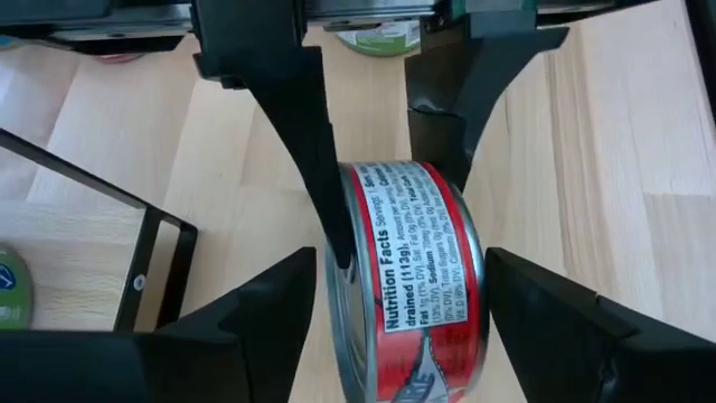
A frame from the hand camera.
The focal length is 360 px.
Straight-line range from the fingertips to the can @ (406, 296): 2.1 cm.
